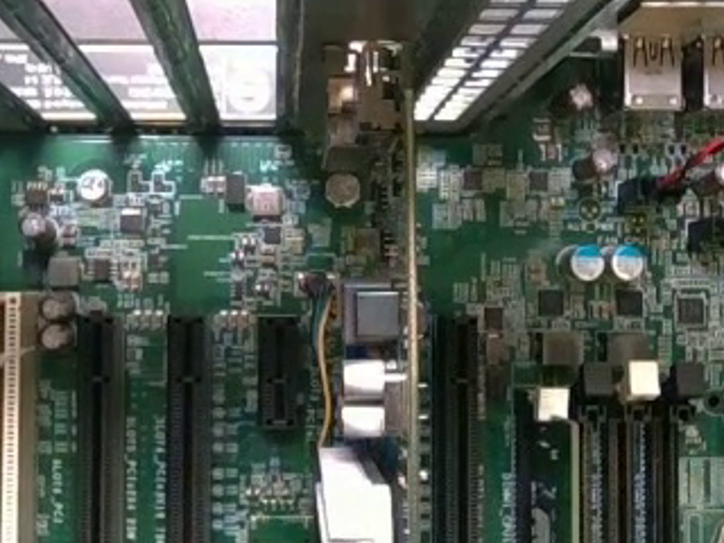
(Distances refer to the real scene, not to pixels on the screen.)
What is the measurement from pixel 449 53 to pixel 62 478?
0.131 meters

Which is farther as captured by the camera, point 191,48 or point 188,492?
point 188,492

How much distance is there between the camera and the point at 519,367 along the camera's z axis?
8.41 inches

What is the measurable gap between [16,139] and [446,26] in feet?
0.386

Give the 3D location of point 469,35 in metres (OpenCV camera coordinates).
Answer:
(0.016, -0.036, 0.138)

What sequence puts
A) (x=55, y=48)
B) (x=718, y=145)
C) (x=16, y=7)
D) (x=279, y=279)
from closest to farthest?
(x=16, y=7), (x=55, y=48), (x=718, y=145), (x=279, y=279)

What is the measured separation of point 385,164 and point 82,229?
0.073 m

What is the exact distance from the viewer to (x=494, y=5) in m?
0.125

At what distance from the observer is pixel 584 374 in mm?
199

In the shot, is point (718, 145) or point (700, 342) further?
point (700, 342)

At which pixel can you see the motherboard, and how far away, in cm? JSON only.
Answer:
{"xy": [225, 279], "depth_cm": 20.8}

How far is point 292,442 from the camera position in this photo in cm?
20.8

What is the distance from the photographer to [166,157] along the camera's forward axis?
20.8cm

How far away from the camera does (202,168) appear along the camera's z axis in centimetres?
20.9

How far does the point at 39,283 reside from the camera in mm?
203

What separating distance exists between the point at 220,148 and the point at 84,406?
2.69 inches

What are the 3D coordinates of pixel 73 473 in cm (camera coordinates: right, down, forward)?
(-6.7, 4.7, 20.2)

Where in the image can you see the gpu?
[358,494]

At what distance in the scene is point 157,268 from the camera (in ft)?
0.677
